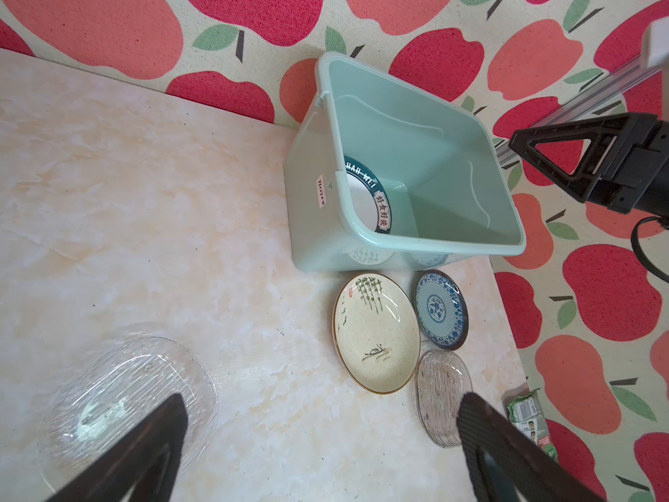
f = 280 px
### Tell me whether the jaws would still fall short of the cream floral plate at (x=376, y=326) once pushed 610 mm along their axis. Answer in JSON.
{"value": false}

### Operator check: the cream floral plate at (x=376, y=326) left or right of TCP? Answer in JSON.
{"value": "right"}

